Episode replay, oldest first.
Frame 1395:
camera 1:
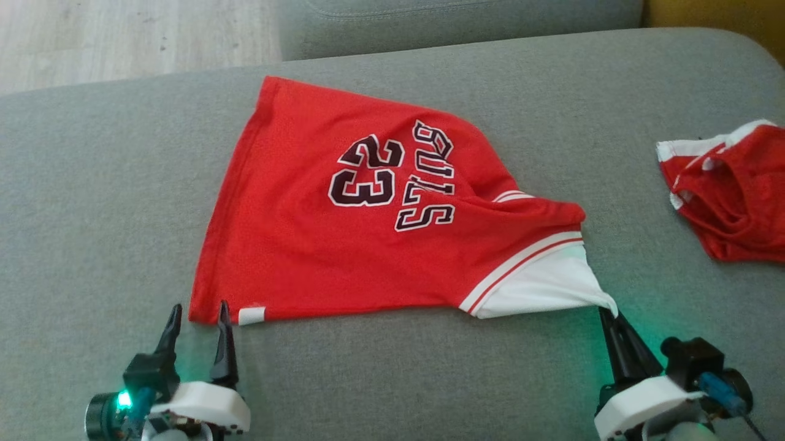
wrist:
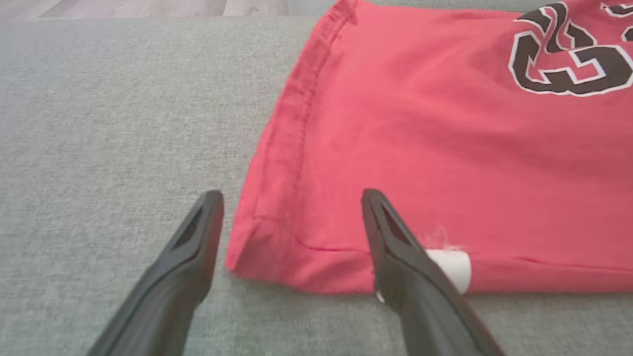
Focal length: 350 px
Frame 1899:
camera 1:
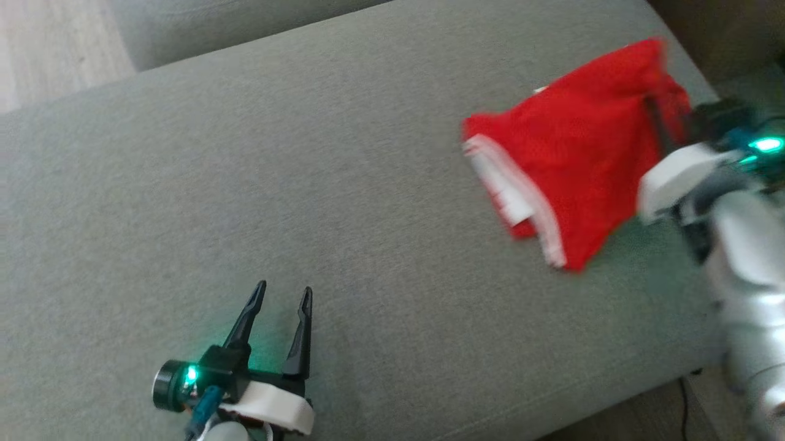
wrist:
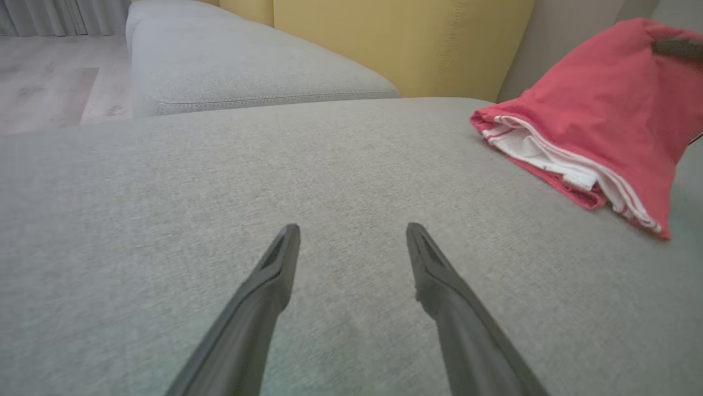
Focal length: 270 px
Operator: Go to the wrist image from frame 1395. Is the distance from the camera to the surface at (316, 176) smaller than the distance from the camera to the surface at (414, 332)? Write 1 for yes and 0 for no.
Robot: 0
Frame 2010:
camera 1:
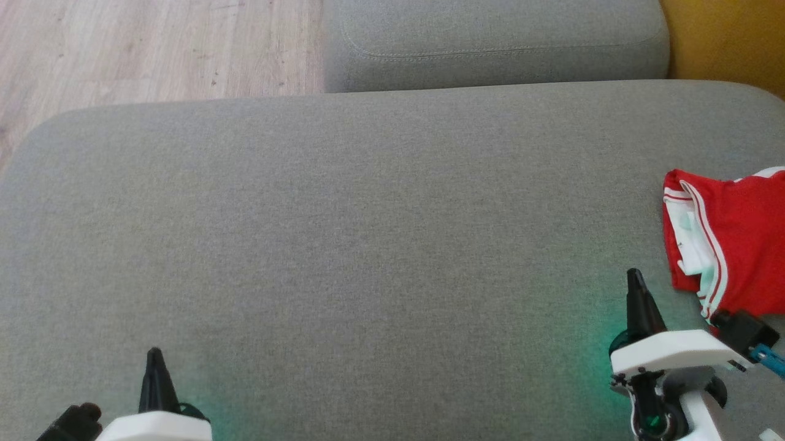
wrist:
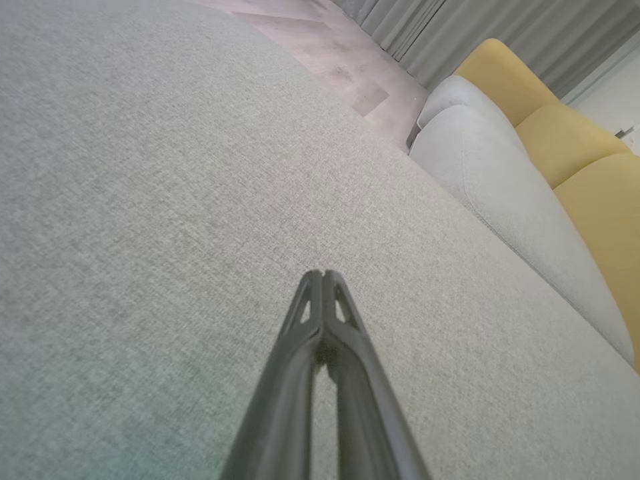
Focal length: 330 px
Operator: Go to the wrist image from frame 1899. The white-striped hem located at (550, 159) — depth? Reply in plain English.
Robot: Looking through the camera, the white-striped hem located at (550, 159) is about 10.3 inches away.
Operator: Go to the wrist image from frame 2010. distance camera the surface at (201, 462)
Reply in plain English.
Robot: Looking through the camera, the surface at (201, 462) is about 4.0 inches away.
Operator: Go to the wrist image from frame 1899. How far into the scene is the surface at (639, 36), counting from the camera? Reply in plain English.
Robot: Seen from the camera, the surface at (639, 36) lies at a depth of 10.0 inches.
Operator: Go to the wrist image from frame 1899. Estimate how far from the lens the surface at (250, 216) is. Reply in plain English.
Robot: The distance between the lens and the surface at (250, 216) is 6.1 inches.
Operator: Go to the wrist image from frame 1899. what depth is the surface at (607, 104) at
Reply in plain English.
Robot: Seen from the camera, the surface at (607, 104) lies at a depth of 9.9 inches.
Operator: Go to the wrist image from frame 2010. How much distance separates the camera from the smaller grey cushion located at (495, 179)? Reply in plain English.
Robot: The z-distance from the camera to the smaller grey cushion located at (495, 179) is 28.2 inches.
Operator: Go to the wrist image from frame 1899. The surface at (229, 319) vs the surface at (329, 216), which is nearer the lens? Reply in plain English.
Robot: Of the surface at (229, 319) and the surface at (329, 216), the one in front from the camera's view is the surface at (229, 319).
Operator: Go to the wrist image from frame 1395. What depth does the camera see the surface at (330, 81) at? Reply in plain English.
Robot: From where the picture was taken, the surface at (330, 81) is about 8.2 inches away.
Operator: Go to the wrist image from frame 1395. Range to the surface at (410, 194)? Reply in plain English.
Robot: The surface at (410, 194) is at a depth of 5.9 inches.
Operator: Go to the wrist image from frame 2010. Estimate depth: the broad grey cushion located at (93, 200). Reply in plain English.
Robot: The broad grey cushion located at (93, 200) has a depth from the camera of 5.2 inches.
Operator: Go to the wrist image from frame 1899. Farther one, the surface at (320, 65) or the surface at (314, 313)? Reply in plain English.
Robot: In terms of distance to the camera, between the surface at (320, 65) and the surface at (314, 313) the larger belongs to the surface at (320, 65).
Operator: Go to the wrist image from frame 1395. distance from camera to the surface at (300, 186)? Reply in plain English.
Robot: The range from the camera to the surface at (300, 186) is 5.8 inches.
